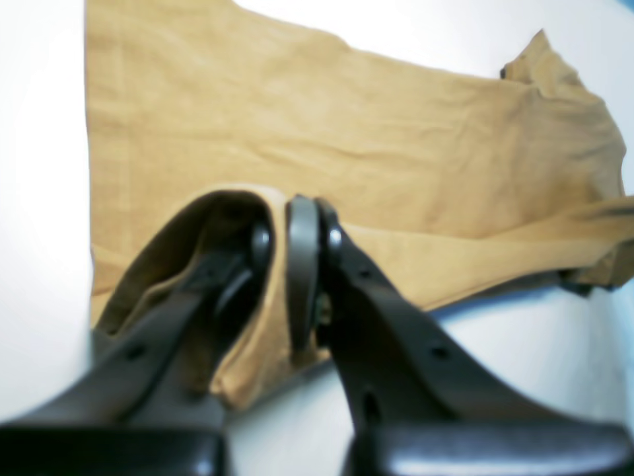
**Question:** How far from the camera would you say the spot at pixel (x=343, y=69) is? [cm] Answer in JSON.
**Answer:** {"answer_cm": 31.4}

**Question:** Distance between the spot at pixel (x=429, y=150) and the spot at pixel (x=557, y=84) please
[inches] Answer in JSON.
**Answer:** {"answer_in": 10.1}

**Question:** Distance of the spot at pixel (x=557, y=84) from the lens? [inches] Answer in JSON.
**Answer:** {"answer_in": 18.4}

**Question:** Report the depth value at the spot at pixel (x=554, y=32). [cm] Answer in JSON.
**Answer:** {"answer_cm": 51.6}

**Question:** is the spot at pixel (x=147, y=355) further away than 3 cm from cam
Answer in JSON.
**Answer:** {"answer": true}

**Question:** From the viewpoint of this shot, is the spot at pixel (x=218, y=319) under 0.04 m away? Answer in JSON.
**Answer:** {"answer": false}

